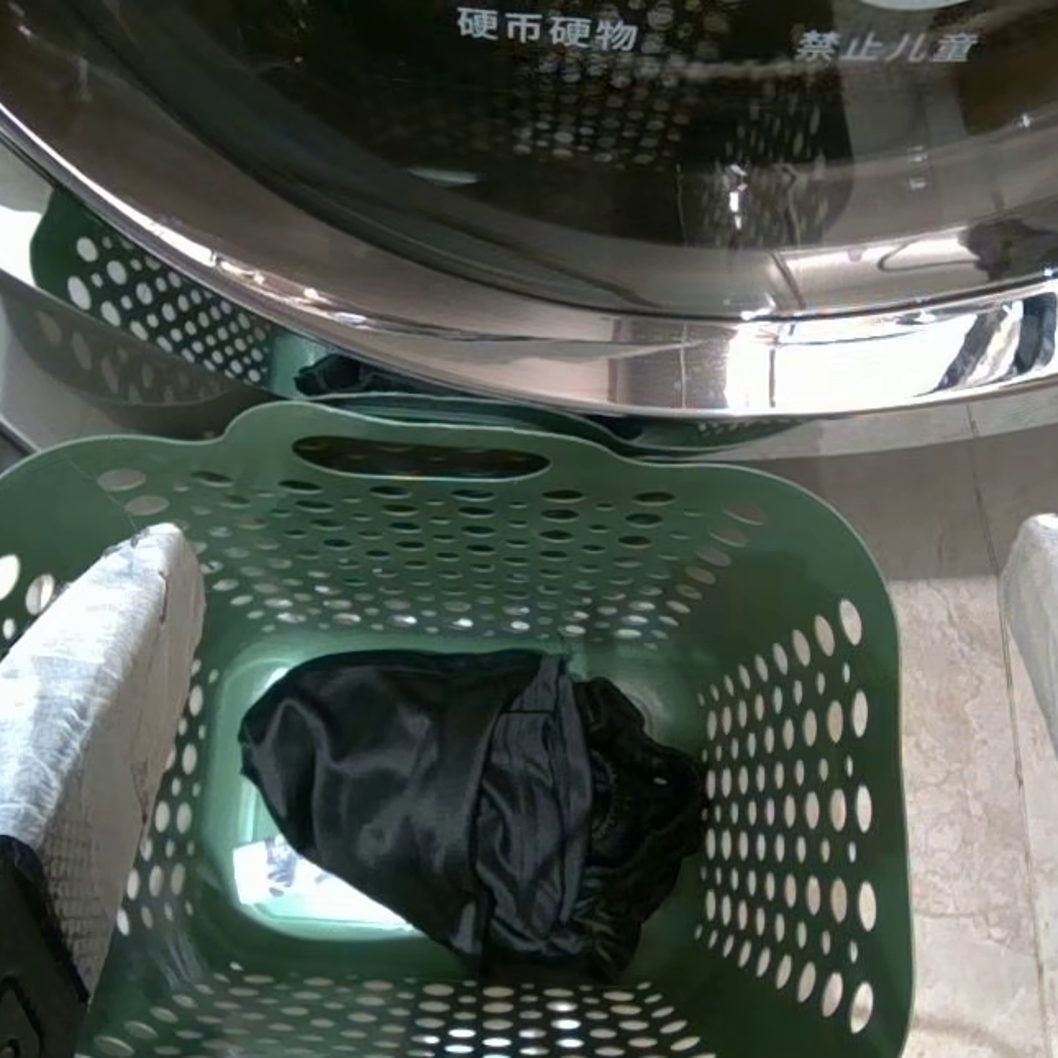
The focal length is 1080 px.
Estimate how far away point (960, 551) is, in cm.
63.9
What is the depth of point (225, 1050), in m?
0.495
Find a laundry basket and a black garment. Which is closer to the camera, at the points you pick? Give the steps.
Laundry basket: pixel (392, 535), depth ≈ 52.7 cm
Black garment: pixel (466, 781), depth ≈ 59.1 cm
Depths: 52.7 < 59.1
Answer: laundry basket
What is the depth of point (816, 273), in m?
0.327
